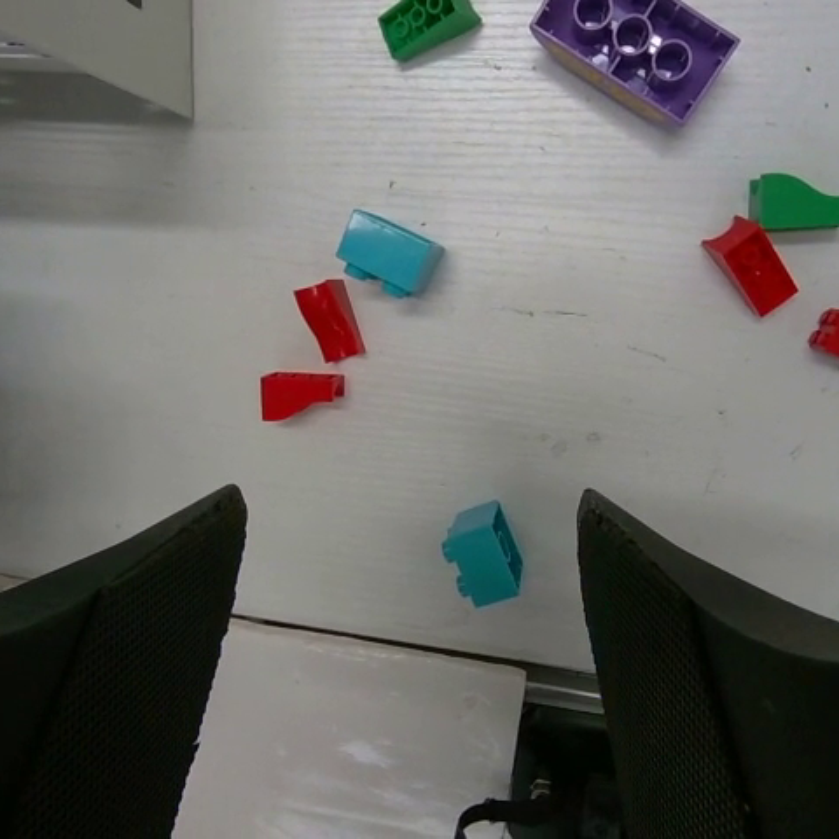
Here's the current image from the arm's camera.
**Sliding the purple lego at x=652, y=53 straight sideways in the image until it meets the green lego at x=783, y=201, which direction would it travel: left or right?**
Right

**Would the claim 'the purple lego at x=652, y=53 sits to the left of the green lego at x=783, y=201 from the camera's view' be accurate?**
Yes

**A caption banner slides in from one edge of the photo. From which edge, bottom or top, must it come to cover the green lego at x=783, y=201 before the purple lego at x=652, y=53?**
Bottom

